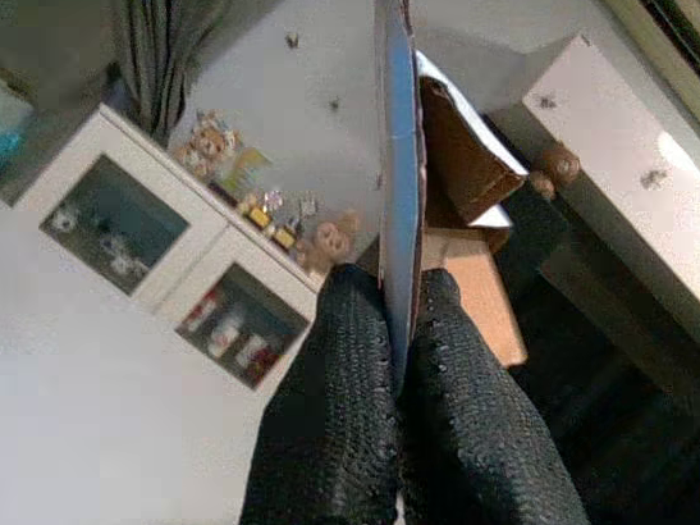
Work out which of point (169, 291) and point (467, 341) is closer to the camera. Reply in plain English.
Looks like point (467, 341).
Work out which of point (255, 274) and point (410, 260) is closer to the camera. Reply in plain English.
Looks like point (410, 260).
Where along the depth axis is point (197, 226), counting from the camera? (Unit: millimeters) Reply in plain English.
Roughly 1079 millimetres.
Depth of point (218, 273) from the viewer? (Unit: millimeters) Reply in plain English.
Maybe 1106 millimetres.
distance from camera to point (247, 284)? (Unit: millimeters) Reply in plain English.
Maybe 1140 millimetres.
Give me the direct distance from point (197, 226) to point (169, 291). (Unit: millimeters) Reply in plain English.
roughly 150 millimetres
